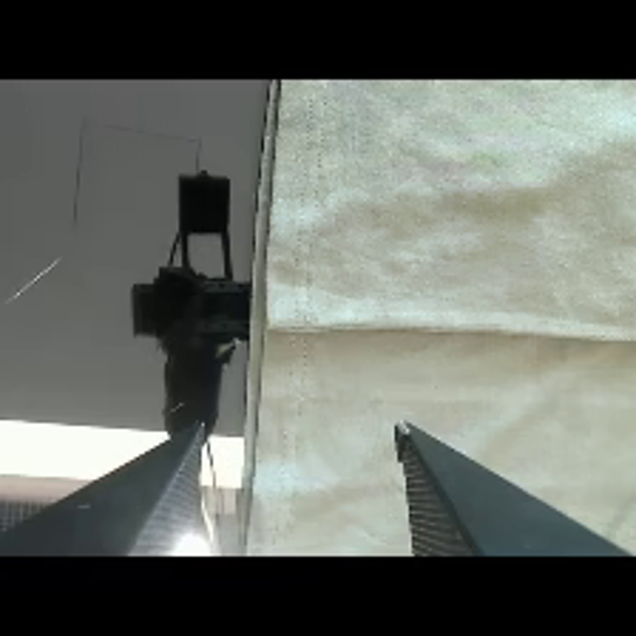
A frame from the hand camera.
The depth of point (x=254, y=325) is 0.305 meters.
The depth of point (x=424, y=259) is 0.311 meters.
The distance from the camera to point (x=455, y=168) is 0.307 meters.
